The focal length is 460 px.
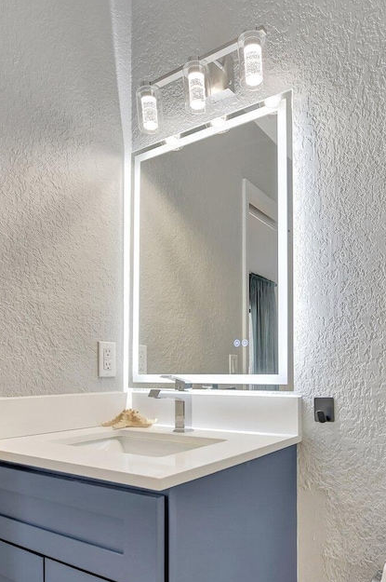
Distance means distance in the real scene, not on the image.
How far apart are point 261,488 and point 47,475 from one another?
19.5 inches

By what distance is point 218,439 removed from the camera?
1.21m

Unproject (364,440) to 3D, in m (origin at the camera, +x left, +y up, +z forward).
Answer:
(-0.44, -0.38, 1.11)

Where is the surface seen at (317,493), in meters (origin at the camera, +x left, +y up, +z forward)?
(-0.34, -0.55, 1.17)

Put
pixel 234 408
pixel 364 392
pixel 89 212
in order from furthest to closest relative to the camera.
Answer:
pixel 89 212 → pixel 234 408 → pixel 364 392

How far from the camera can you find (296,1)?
4.71 ft

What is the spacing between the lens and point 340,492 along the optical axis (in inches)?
44.5

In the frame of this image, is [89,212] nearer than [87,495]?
No

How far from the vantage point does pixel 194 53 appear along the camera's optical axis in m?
1.69

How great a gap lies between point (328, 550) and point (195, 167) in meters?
1.26

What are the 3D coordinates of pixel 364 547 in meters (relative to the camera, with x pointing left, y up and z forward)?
(-0.43, -0.65, 1.07)

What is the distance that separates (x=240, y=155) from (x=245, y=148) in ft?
0.08

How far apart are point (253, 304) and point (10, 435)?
0.78 meters

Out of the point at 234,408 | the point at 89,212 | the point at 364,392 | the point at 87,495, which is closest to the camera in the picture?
the point at 87,495

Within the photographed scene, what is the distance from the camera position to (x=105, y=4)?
181 cm

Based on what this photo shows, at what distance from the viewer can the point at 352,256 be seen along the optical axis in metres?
1.20

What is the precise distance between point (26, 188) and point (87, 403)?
0.68 m

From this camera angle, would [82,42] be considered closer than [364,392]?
No

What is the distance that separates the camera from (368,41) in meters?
1.26

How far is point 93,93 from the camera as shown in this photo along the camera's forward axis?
1.70m

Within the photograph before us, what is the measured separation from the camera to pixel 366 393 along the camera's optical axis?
1.12m

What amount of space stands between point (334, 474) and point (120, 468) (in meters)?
0.61

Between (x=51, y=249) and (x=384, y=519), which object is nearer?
(x=384, y=519)
